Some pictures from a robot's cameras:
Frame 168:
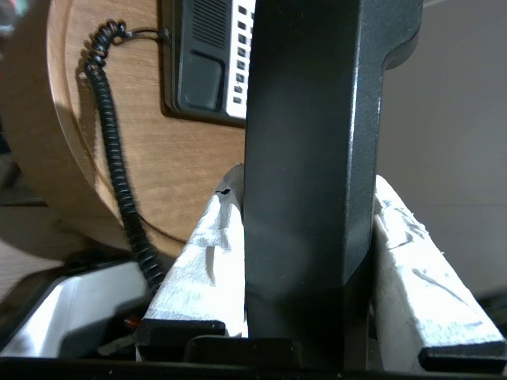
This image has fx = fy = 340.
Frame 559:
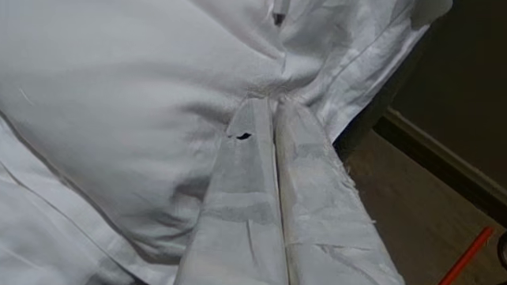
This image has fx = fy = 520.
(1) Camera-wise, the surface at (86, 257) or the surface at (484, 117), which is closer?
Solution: the surface at (86, 257)
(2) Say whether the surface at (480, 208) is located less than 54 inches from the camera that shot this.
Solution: yes
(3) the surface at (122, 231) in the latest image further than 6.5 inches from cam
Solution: yes
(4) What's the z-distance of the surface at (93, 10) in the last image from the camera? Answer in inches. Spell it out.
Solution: twelve inches
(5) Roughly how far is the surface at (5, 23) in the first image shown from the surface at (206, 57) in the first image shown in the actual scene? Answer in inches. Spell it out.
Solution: twenty inches
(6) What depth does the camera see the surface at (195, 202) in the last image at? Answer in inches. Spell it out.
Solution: thirteen inches
